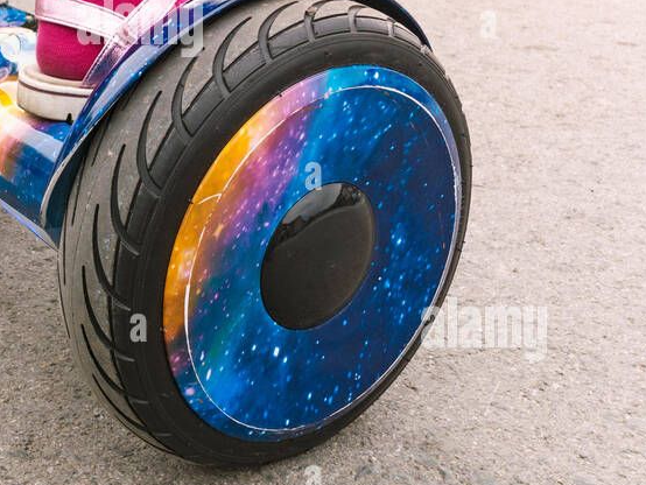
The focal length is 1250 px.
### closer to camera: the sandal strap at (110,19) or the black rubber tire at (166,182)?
black rubber tire

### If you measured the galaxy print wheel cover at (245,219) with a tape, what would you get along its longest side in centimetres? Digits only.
21.7

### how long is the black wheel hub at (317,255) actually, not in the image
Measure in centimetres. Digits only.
8.5

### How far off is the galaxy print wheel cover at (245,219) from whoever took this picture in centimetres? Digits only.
66.2

